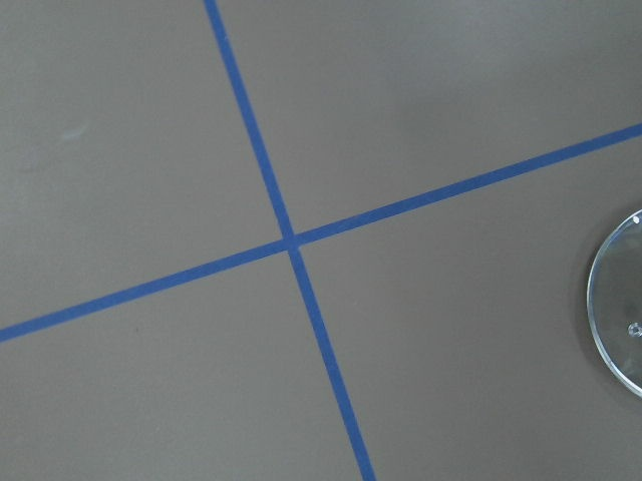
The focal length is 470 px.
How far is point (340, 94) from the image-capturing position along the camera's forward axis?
39.6 cm

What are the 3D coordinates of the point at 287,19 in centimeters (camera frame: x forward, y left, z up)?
(39.9, 2.9, 19.2)

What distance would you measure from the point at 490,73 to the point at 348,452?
339 mm

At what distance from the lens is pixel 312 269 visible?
385 millimetres

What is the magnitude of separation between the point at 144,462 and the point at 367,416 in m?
0.18

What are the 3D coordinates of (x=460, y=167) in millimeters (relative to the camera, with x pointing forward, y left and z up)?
(394, -118, 63)

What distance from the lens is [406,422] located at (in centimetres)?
37.7

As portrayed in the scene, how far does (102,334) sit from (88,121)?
6.97 inches

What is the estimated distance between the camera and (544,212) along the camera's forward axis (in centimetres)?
39.2

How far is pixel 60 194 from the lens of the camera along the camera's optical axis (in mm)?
385

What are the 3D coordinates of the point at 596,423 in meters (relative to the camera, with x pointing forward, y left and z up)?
(0.380, -0.226, -0.149)

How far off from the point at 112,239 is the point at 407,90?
27.7 cm

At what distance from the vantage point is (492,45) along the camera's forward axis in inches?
15.83

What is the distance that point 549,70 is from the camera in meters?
0.40

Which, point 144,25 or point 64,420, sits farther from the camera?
point 144,25

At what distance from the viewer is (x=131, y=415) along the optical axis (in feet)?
1.23

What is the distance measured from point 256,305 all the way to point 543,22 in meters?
0.35

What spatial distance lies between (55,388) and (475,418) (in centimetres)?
34.1

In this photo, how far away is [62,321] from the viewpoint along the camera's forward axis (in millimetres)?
378
